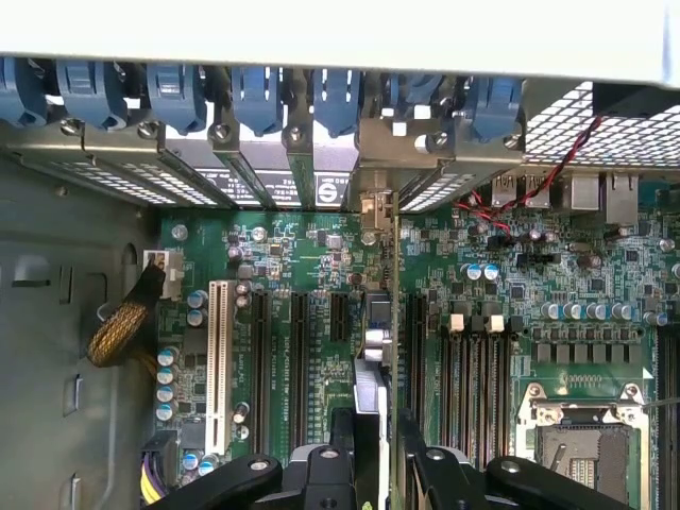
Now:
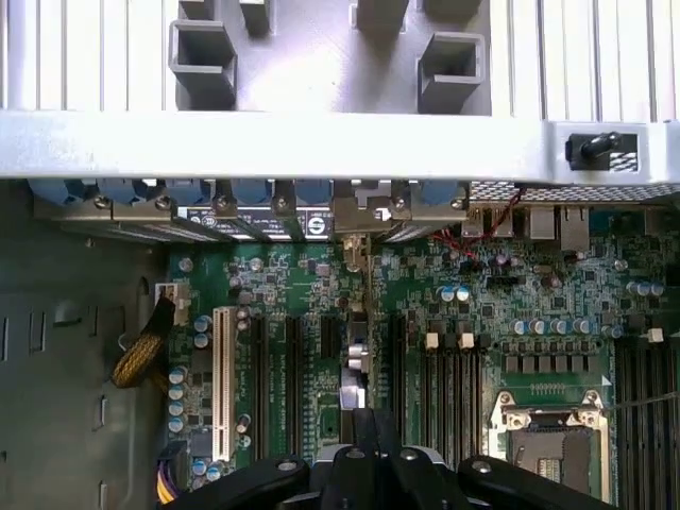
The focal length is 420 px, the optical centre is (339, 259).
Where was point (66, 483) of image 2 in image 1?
[25, 478]
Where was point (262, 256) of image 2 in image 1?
[266, 225]
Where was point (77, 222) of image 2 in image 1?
[39, 152]
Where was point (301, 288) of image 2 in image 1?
[309, 262]
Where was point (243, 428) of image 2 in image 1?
[241, 418]
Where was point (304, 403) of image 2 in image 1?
[310, 391]
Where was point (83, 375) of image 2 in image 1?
[51, 348]
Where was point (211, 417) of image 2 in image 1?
[205, 404]
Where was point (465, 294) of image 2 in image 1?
[494, 273]
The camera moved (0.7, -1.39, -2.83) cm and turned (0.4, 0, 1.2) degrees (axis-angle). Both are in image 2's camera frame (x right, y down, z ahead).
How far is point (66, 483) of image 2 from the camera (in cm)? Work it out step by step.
Same point in image 1: (25, 478)
Lens distortion: small
With the camera's turn undone = (25, 478) rotated by (-0.4, 0, -1.2) degrees = (29, 488)
Disparity in x = 29 − 66 = -37 px
Pixels from centre = 29 − 339 = -310 px
Depth = (focal length × move right − pixels from centre × move ahead) / disparity = (420 × 0.7 − (-310) × (-2.83)) / (-37) = (294 − 877.3) / (-37) = -583.3 / (-37) = 15.8 cm
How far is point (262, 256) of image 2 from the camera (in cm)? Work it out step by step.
Same point in image 1: (266, 225)
Lens distortion: small
With the camera's turn undone = (266, 225) rotated by (-0.4, 0, -1.2) degrees = (265, 229)
Disparity in y = 229 − 256 = -27 px
Pixels from centre = 229 − 259 = -30 px
Depth = (focal length × move down − pixels from centre × move ahead) / disparity = (420 × (-1.39) − (-30) × (-2.83)) / (-27) = (-583.8 − 84.9) / (-27) = -668.7 / (-27) = 24.8 cm
